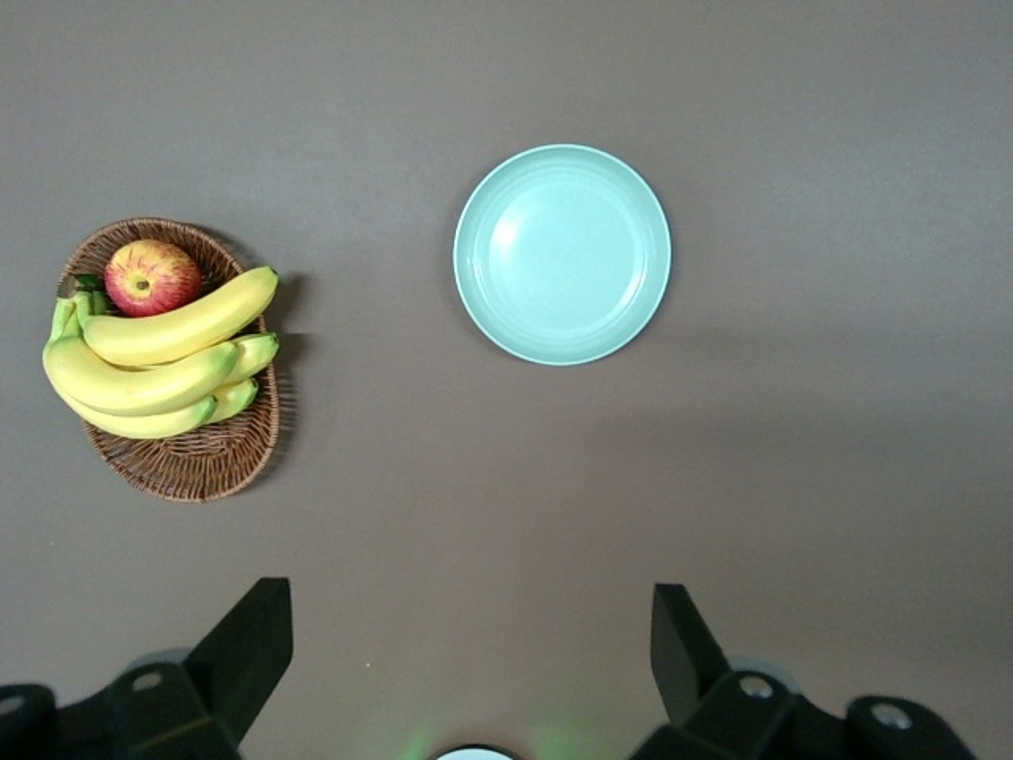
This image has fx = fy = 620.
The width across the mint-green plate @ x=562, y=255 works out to 7.8 inches.
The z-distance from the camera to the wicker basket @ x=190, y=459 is 24.8 inches.
